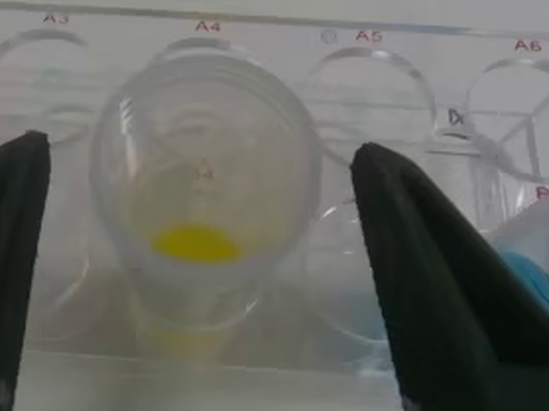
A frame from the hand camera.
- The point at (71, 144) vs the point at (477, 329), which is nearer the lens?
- the point at (477, 329)
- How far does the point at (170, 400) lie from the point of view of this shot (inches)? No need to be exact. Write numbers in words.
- seven inches
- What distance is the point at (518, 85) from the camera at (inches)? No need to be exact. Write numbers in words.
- ten inches
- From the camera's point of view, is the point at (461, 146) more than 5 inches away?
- yes
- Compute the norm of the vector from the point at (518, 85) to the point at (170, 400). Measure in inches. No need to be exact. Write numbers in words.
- six inches
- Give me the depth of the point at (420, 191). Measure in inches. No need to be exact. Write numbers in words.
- four inches
